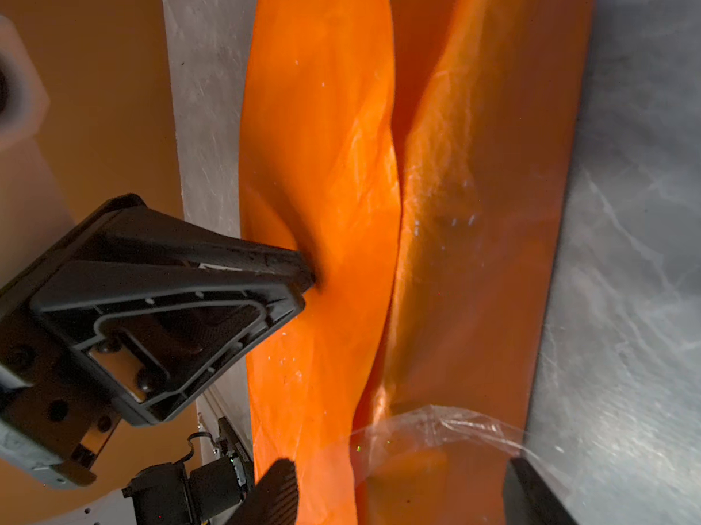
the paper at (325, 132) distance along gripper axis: 65 millimetres.
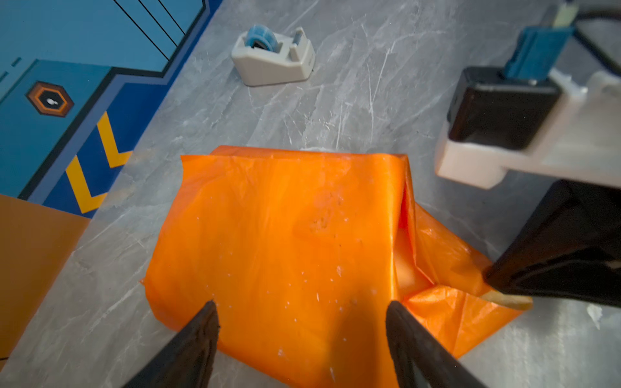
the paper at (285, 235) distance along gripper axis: 54 millimetres.
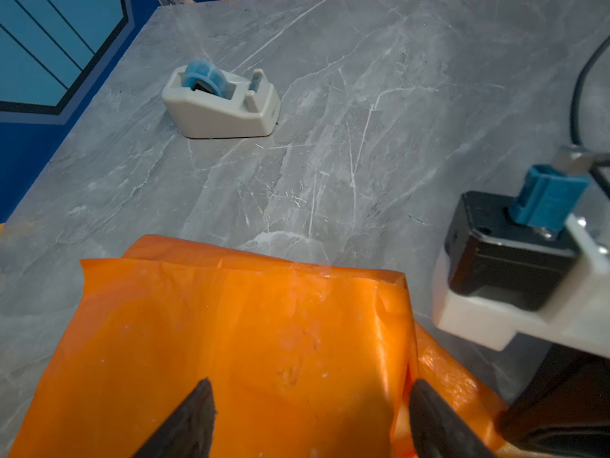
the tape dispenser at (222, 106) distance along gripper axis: 252 millimetres.
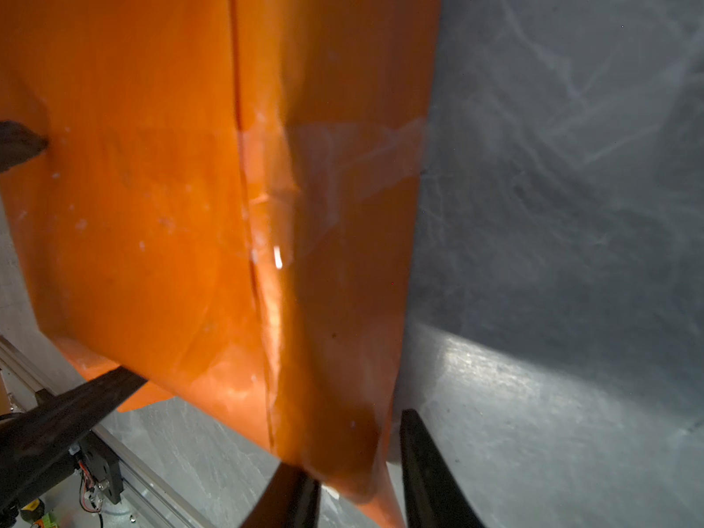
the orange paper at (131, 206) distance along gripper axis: 11 millimetres.
